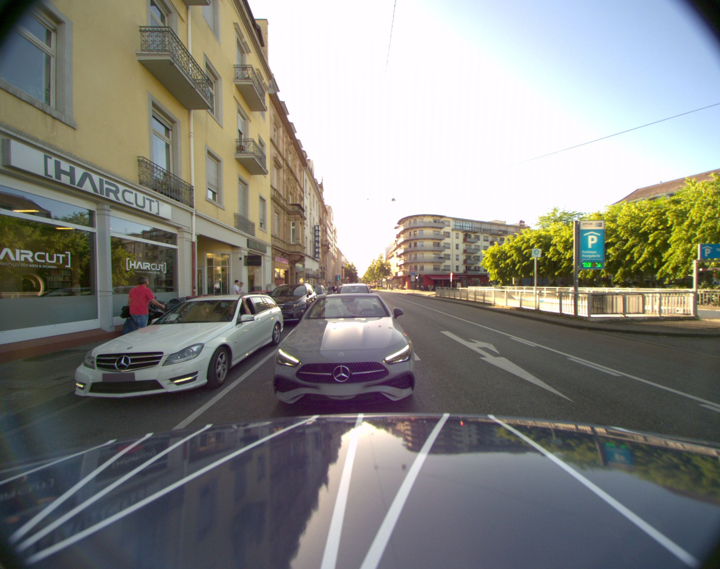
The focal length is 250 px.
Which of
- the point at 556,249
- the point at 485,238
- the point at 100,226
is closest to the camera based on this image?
the point at 100,226

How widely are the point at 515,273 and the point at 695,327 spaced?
22559 mm

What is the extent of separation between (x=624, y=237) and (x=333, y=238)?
53.3 metres

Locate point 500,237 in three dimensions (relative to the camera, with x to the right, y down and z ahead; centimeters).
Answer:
(3933, -1411, 7144)

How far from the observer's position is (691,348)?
21.5 feet

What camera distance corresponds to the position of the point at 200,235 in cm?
1071

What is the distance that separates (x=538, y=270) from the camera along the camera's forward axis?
27.8m

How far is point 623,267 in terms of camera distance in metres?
19.0

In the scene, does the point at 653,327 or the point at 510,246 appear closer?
the point at 653,327

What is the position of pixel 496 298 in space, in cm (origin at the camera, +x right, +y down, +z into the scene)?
(857, 69, 1599)

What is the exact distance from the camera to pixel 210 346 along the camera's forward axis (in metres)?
3.94

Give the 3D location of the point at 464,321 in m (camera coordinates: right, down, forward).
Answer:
(4.53, 1.50, 11.12)

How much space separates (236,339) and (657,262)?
24.9m

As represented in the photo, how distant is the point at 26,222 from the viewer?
17.3 ft

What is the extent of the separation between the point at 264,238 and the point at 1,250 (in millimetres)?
10821

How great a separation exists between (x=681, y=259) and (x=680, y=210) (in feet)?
10.4

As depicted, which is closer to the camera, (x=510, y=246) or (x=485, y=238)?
(x=510, y=246)

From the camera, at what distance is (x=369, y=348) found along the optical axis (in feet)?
10.7

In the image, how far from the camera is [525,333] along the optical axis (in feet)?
28.2

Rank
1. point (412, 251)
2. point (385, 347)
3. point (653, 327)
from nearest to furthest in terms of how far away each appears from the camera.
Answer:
1. point (385, 347)
2. point (653, 327)
3. point (412, 251)

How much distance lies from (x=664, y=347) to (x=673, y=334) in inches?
59.9

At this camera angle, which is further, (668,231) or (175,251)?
(668,231)

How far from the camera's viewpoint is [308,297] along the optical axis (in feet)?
35.3
